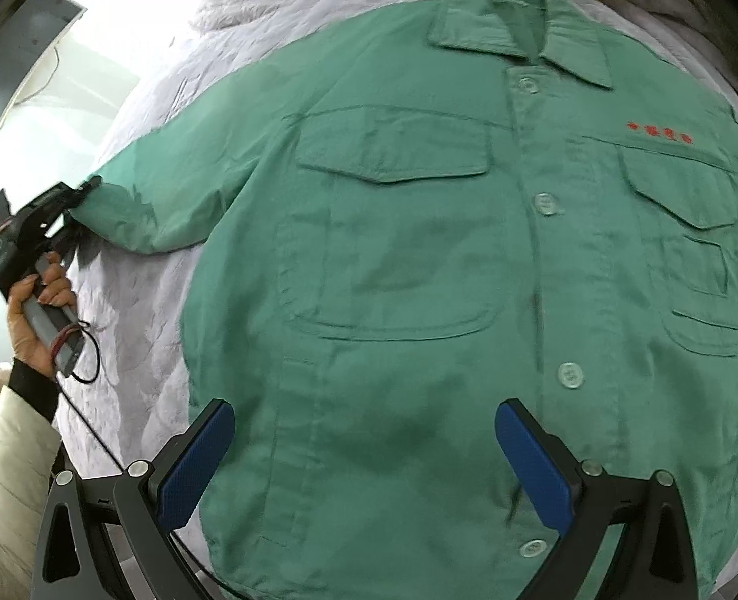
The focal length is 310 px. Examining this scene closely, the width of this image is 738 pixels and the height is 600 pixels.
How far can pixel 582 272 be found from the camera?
15.9 centimetres

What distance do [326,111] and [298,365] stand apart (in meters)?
0.19

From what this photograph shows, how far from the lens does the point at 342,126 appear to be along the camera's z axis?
20.1cm

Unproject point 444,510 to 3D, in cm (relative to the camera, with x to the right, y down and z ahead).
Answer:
(4.3, 11.7, 14.1)

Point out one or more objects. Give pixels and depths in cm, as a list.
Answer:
- lilac quilted blanket [136, 333]: 25.3 cm
- green work jacket [422, 273]: 17.7 cm

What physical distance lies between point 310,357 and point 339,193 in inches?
4.15

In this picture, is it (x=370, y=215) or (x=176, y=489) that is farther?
(x=370, y=215)

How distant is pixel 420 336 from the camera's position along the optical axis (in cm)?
16.6

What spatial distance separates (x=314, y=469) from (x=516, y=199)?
215 millimetres

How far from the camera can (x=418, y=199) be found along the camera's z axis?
0.611ft

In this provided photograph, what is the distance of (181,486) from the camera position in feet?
0.21

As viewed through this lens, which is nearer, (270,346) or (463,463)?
(463,463)

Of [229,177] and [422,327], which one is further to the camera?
[229,177]

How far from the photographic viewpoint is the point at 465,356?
15.7cm

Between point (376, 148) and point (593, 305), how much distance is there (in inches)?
6.82

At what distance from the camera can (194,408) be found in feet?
0.62

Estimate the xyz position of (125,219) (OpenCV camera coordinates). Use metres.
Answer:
(-0.277, -0.095, 0.265)

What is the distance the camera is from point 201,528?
185 millimetres
